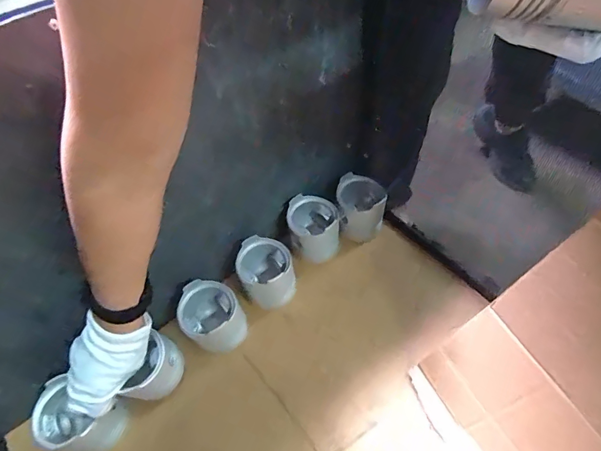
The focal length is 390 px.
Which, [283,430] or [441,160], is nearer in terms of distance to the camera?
[283,430]

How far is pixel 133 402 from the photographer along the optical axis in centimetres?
57.6

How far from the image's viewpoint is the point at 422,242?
2.275 feet

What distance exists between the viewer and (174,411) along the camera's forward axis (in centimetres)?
56.7

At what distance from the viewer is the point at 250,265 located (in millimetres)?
602

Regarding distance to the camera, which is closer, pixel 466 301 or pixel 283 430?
pixel 283 430

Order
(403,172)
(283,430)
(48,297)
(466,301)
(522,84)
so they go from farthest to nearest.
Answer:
(522,84)
(403,172)
(466,301)
(283,430)
(48,297)

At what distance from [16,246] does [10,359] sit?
0.168 m

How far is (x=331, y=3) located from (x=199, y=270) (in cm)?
43.0

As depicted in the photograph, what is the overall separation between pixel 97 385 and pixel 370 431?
13.56 inches

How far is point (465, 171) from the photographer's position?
1.034 metres

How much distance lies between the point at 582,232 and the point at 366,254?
36.3 centimetres

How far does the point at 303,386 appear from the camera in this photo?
0.564m

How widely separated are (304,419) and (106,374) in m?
0.261

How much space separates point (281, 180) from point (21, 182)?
1.074 ft

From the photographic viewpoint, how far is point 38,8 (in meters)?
0.297

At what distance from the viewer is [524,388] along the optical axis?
0.435 meters

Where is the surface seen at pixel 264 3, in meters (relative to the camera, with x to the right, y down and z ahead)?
(-0.037, -0.232, 0.410)

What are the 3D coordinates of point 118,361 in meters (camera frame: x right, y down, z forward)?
(-0.207, 0.155, 0.453)

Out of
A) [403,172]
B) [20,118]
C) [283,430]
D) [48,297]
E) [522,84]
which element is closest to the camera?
[20,118]

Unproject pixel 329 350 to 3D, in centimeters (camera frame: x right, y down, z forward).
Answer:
(4.7, 19.1, 59.6)

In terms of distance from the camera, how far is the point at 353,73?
0.558m
